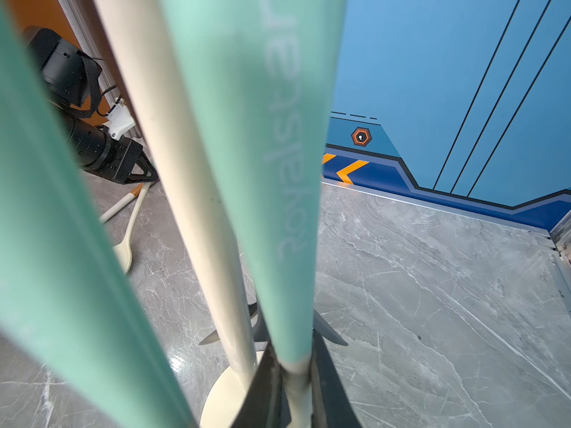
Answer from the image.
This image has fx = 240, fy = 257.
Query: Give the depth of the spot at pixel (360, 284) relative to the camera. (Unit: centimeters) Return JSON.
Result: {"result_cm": 41.4}
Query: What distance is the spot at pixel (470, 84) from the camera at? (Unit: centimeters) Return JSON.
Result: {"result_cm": 41.4}
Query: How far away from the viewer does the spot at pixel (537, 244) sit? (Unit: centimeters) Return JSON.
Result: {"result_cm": 46.2}
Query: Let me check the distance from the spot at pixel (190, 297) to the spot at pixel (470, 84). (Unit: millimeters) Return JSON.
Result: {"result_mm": 603}
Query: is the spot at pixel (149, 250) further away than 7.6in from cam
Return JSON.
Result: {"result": true}
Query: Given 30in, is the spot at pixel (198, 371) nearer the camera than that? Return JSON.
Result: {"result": true}
